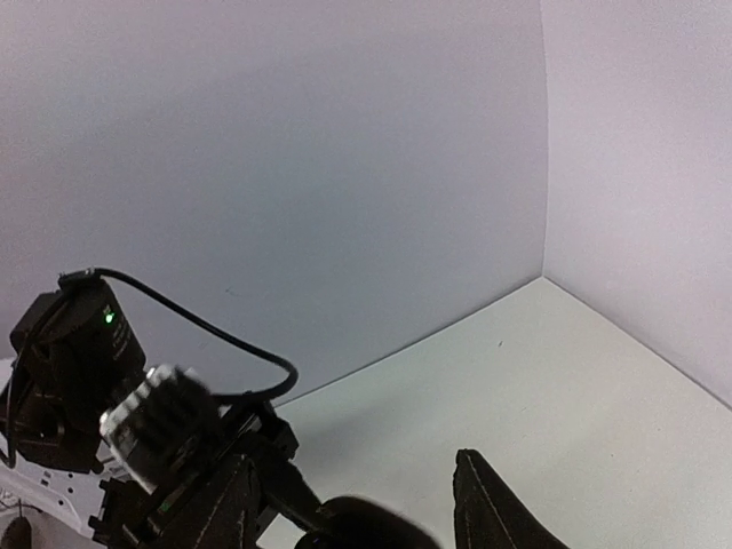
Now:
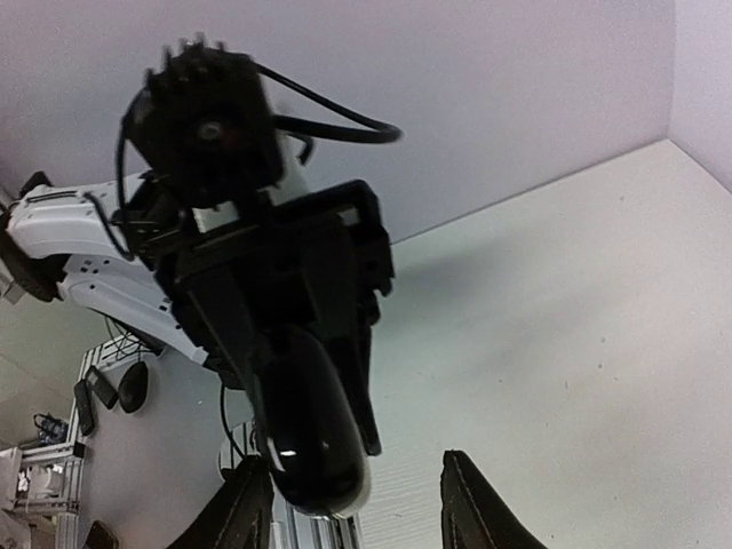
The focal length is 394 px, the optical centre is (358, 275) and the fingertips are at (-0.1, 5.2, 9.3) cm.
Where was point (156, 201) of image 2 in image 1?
[27, 399]
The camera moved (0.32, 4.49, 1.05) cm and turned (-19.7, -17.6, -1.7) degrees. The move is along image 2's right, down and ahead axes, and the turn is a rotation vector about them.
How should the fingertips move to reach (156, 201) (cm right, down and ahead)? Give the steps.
Same point in image 1: (27, 399)
Lens distortion: too large to triangulate
Depth by eye ≈ 27.3 cm
Right of the camera ≈ -15.6 cm
Down from the camera ≈ -5.7 cm
From the fingertips = (right, down, depth) − fingertips = (-15.6, -5.7, 27.3) − (-0.1, 5.2, 9.3) = (-15.5, -10.9, 18.0) cm
Would the fingertips close on that exact spot? no
